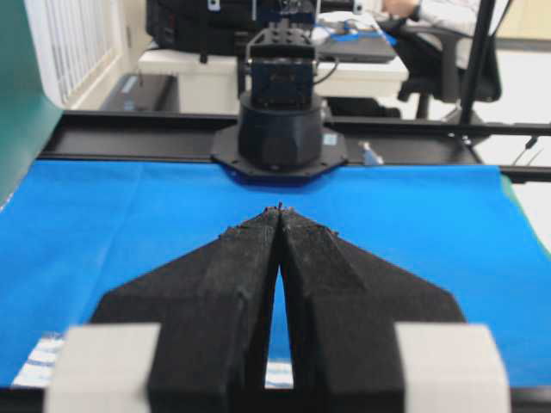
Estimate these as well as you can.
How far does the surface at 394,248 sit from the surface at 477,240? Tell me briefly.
Close to 0.102 m.
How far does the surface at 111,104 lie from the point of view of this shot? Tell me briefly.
Roughly 1.213 m from the viewpoint.
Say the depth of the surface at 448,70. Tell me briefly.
Roughly 1.822 m.
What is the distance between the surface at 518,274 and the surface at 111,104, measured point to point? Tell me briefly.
I get 0.925 m.
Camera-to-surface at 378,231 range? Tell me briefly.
0.668 m or so.
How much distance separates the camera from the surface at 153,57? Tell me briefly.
Approximately 1.397 m.
